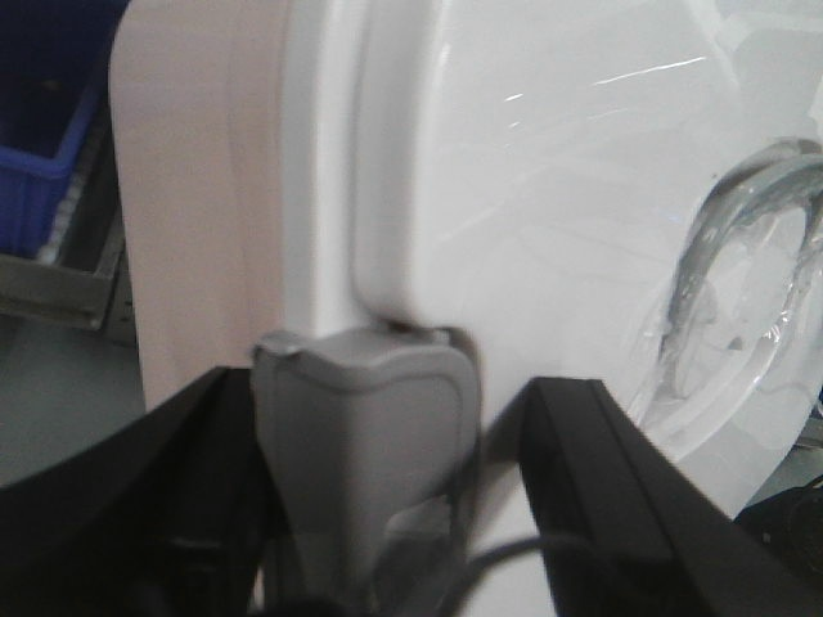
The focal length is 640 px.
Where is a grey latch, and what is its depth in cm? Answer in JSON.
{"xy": [367, 411], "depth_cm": 8.7}
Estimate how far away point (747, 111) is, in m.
0.159
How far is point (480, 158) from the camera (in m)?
0.100
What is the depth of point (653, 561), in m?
0.069
